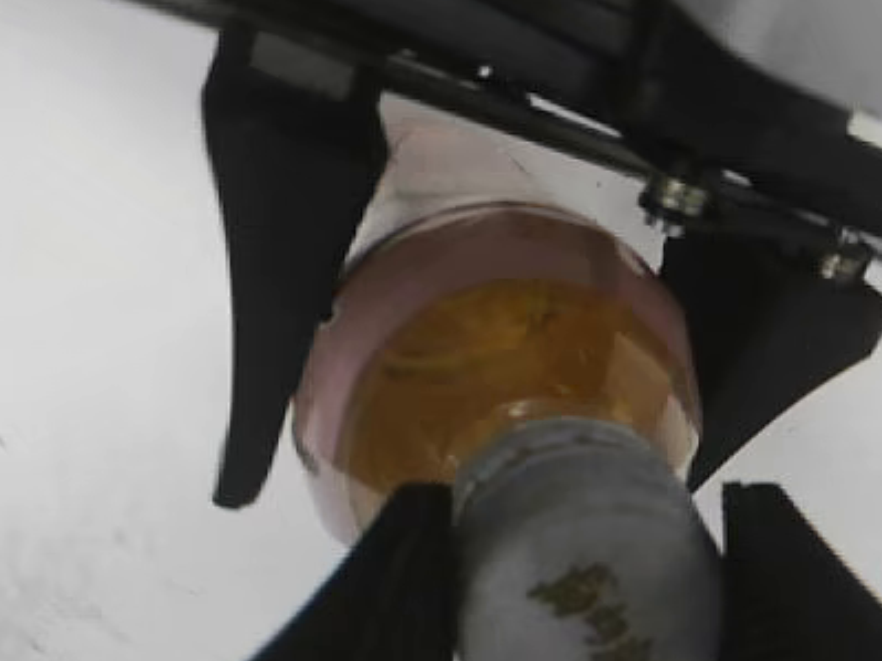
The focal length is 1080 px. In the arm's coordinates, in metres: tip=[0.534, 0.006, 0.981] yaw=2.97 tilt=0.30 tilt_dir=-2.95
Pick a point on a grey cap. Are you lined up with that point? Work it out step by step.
Grey cap: at (586, 606)
Going straight down, the gripper lands at: (592, 570)
Gap right in the image ≈ -0.005 m
Gap up in the image ≈ 0.005 m (as if seen from straight overhead; perspective puts the point's pixel below the landing spot)
Image right, in the arm's axes = (cos(yaw), sin(yaw)) = (cos(2.97), sin(2.97)) = (-0.985, 0.171)
Image up, in the arm's axes = (-sin(yaw), cos(yaw)) = (-0.171, -0.985)
Move = gap right · image right + gap up · image up = -0.005 · (-0.985, 0.171) + 0.005 · (-0.171, -0.985) = (0.004, -0.006) m
Goal = tip + move = (0.534, 0.006) + (0.004, -0.006) = (0.538, 0.000) m
Length of the move = √(0.004² + (-0.006)²) = 0.007 m
Lined up (within 0.02 m)? 0.007 < 0.02, so yes
